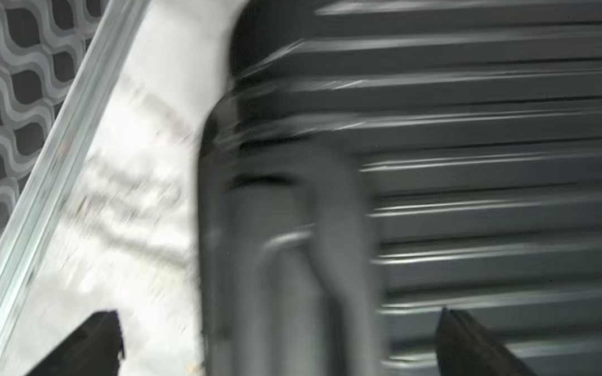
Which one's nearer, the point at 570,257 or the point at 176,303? Pretty sure it's the point at 570,257.
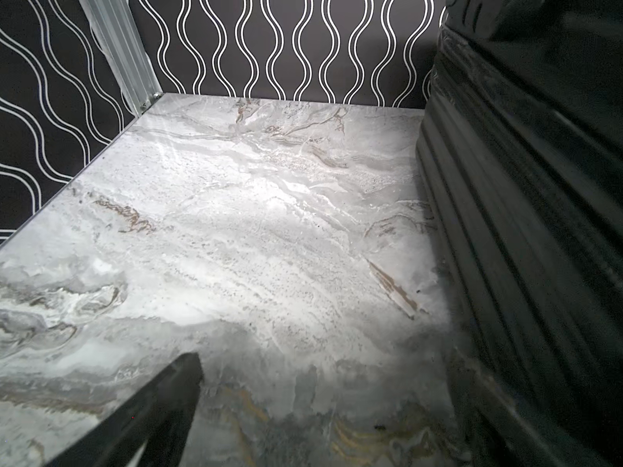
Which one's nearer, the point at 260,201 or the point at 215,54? Pretty sure it's the point at 260,201.
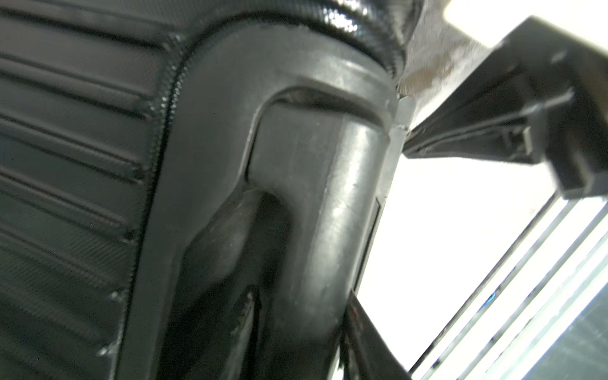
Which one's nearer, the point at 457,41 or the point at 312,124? Pretty sure it's the point at 312,124.
